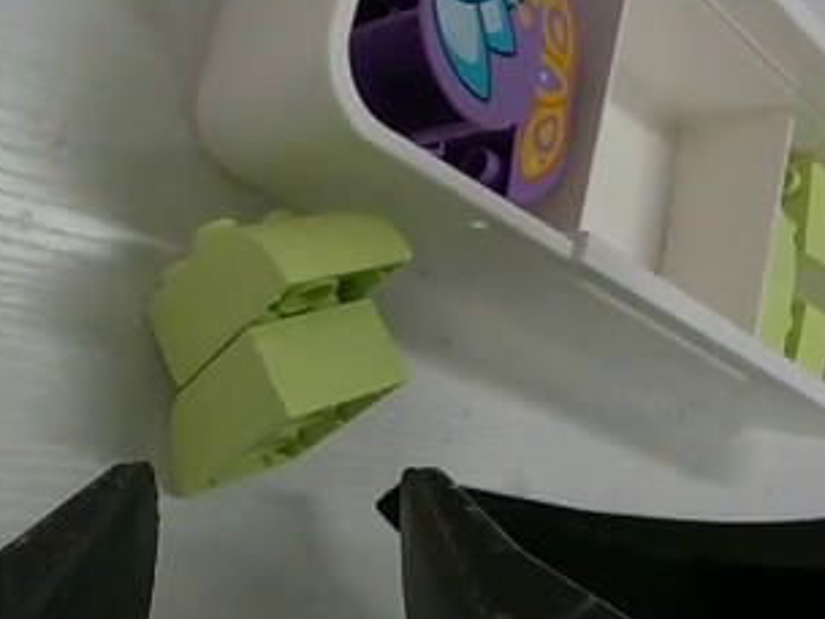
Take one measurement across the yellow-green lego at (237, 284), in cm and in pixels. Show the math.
Actual size: about 5.2 cm
Edge pixels: (152, 326), (375, 218)
Size in the image = sqrt((375 - 152)^2 + (326 - 218)^2) = 248 px
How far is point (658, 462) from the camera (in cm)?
34.7
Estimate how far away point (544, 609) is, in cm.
9.3
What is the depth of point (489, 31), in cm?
20.6
